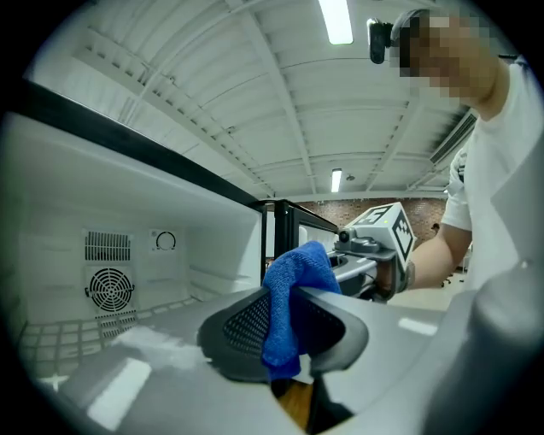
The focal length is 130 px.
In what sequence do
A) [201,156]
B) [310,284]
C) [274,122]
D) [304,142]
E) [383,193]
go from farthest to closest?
1. [383,193]
2. [201,156]
3. [304,142]
4. [274,122]
5. [310,284]

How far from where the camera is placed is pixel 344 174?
304.9 centimetres

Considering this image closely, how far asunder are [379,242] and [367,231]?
0.071ft

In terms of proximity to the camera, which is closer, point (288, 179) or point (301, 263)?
point (301, 263)

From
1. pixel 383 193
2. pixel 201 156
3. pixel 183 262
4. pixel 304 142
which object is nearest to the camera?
pixel 183 262

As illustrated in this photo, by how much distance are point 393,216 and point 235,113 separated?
7.441 feet

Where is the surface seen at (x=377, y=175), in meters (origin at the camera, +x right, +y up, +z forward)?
(2.598, 1.065, 2.583)

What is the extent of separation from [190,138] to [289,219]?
2798 millimetres

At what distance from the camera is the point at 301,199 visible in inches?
165.37

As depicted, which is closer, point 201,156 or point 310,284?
point 310,284

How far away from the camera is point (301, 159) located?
8.788 ft

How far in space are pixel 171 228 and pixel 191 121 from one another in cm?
241.6

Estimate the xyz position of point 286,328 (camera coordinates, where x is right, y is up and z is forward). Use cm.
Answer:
(1.1, -9.2, 8.6)

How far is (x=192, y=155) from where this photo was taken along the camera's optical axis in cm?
246.7

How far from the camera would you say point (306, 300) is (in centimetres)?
7.7

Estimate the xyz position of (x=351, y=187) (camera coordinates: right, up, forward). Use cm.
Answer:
(249.0, 95.8, 361.4)

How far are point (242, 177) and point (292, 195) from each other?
180.0 centimetres

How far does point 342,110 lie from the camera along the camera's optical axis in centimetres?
140.6

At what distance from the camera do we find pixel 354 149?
2.132 metres

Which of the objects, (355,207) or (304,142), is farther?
(355,207)

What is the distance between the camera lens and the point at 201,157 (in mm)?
2586

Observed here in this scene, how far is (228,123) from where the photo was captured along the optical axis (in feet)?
5.891

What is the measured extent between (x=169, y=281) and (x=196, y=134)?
8.075 ft
